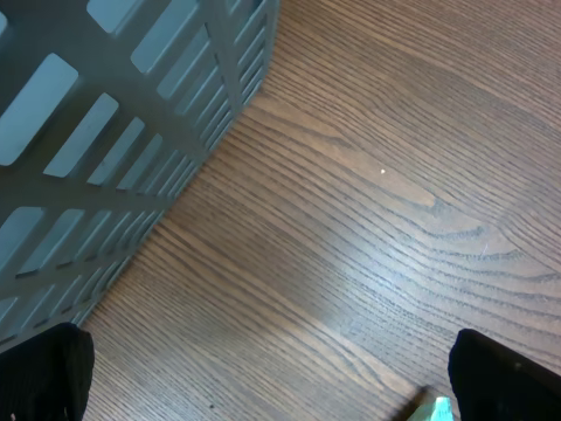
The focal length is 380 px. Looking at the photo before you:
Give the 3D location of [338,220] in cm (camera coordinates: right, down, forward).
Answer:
(4.3, 0.7, 28.3)

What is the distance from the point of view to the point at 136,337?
0.922 ft

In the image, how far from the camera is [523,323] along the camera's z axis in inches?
10.86

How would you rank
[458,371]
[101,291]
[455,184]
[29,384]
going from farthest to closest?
[455,184] > [101,291] > [458,371] > [29,384]

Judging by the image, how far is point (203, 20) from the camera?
13.5cm

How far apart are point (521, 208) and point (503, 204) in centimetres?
1.4

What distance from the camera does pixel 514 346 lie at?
275mm

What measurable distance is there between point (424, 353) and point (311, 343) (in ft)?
0.268

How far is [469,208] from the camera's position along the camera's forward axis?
0.925ft

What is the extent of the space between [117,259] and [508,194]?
282 millimetres

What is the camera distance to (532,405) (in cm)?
6.9

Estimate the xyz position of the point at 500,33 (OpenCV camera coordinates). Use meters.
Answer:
(0.166, -0.134, 0.290)

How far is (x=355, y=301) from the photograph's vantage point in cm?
27.9

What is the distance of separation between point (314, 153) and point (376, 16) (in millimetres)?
117

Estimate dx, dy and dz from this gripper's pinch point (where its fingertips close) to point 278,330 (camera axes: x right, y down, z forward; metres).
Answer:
(0.003, 0.054, 0.184)

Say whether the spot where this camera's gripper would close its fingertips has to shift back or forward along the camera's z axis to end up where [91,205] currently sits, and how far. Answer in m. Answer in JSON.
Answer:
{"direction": "forward", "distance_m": 0.058}

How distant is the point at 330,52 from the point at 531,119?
157 mm

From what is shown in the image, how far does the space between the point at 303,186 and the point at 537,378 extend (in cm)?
22.4

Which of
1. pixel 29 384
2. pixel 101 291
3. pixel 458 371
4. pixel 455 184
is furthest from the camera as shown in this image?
pixel 455 184

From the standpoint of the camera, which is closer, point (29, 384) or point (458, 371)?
point (29, 384)

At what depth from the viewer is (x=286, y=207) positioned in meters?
0.285

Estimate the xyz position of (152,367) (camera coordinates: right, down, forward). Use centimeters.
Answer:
(-9.6, 11.8, 27.9)

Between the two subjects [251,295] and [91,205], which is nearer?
[91,205]

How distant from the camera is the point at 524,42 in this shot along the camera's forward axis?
0.289 m

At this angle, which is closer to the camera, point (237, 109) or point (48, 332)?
point (48, 332)

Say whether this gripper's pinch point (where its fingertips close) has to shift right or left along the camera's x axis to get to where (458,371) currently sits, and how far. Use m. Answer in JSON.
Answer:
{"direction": "right", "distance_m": 0.048}

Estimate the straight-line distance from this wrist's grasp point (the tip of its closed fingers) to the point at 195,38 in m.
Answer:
0.110
